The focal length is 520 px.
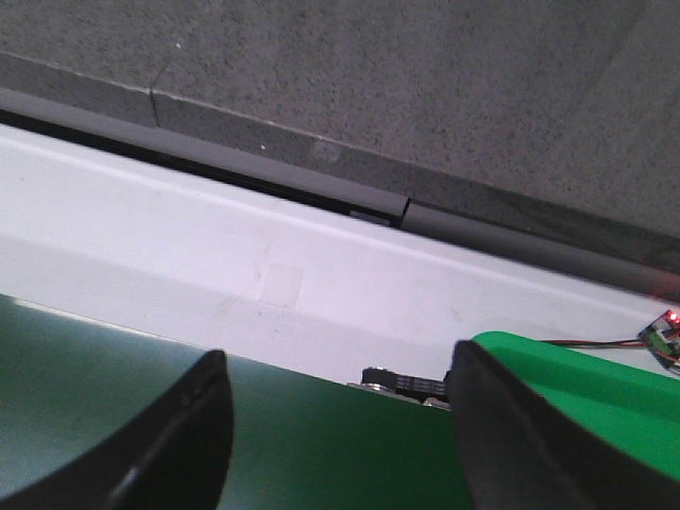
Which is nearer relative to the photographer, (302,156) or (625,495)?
(625,495)

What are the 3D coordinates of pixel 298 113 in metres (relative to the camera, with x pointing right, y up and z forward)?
(-0.032, 0.106, 0.428)

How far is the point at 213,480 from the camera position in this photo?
9.6cm

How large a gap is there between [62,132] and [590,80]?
19.95 inches

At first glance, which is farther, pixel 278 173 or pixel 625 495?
pixel 278 173

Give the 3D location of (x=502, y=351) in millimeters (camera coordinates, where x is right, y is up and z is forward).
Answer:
(127, -83, 402)

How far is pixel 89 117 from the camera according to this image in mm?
466

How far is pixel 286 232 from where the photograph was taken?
1.557 feet

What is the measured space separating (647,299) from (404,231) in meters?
0.233

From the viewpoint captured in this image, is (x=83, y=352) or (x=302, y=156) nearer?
(x=83, y=352)

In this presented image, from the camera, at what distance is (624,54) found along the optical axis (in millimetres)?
551

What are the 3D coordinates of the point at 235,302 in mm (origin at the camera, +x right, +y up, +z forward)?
(-82, -48, 423)

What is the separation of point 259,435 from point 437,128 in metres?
0.283

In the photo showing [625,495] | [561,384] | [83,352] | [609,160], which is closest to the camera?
[625,495]

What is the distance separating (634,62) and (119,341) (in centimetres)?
55.3

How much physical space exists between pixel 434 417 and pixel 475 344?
9.31 inches

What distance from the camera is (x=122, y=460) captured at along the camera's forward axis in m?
0.072

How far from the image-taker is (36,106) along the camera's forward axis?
470 millimetres

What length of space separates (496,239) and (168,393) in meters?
0.432

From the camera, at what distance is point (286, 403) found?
31.9 centimetres

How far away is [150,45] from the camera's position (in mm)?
445

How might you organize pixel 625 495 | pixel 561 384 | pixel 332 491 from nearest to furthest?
pixel 625 495, pixel 332 491, pixel 561 384

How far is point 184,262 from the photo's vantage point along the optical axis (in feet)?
1.436
